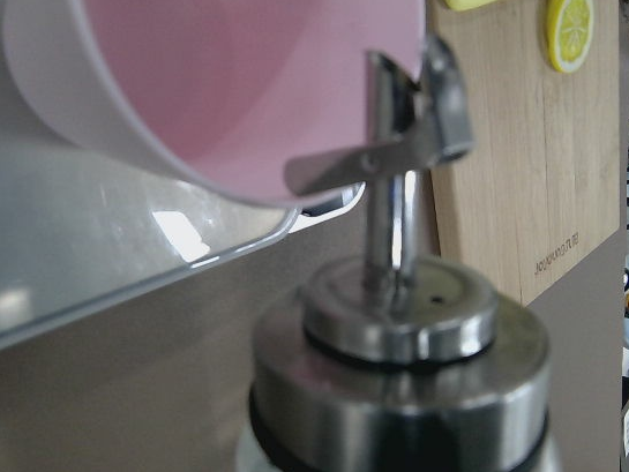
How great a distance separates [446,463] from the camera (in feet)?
0.333

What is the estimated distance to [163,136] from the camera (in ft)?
0.530

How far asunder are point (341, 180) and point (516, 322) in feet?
0.260

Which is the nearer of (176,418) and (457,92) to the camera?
(457,92)

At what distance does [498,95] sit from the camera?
327mm

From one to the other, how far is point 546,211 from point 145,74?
0.315m

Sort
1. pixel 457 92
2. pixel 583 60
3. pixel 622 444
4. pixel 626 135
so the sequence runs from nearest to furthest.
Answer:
pixel 457 92, pixel 583 60, pixel 626 135, pixel 622 444

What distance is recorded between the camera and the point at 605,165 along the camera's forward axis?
44.3cm

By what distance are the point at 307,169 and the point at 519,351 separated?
7.1 cm

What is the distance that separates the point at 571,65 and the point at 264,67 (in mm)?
300

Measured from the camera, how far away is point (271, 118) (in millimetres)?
144

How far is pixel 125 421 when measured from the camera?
8.56 inches

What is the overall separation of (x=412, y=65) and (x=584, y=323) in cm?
46.3

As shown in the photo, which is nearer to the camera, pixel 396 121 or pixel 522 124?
pixel 396 121

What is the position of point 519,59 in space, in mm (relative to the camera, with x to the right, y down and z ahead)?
(131, -112, 337)

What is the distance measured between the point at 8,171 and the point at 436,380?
12.4 centimetres

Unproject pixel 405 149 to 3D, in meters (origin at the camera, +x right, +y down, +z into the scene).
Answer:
(0.018, -0.017, 0.107)

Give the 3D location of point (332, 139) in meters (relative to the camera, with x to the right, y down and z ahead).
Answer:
(0.004, -0.023, 0.128)

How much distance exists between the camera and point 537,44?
347mm

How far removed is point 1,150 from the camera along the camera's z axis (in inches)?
5.72

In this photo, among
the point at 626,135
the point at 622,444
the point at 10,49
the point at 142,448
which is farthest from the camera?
the point at 622,444

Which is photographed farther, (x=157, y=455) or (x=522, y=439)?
(x=157, y=455)

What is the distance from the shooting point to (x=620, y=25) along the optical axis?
1.462 ft
